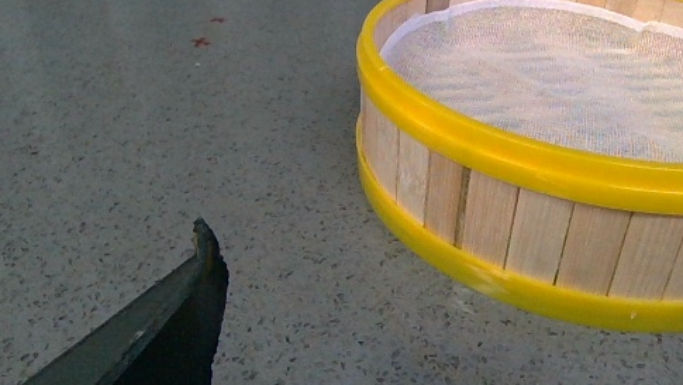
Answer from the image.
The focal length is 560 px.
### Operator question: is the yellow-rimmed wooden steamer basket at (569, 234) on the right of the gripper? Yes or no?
yes

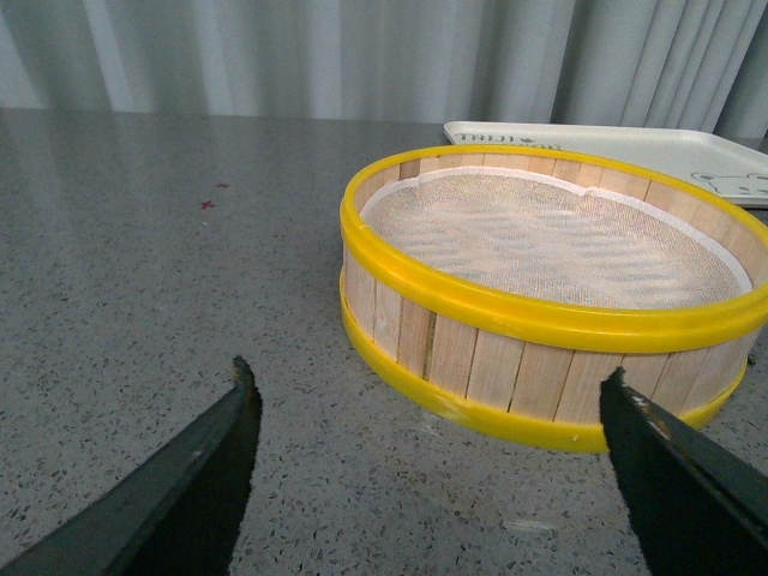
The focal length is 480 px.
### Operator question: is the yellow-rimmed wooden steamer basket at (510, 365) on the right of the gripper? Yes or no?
yes

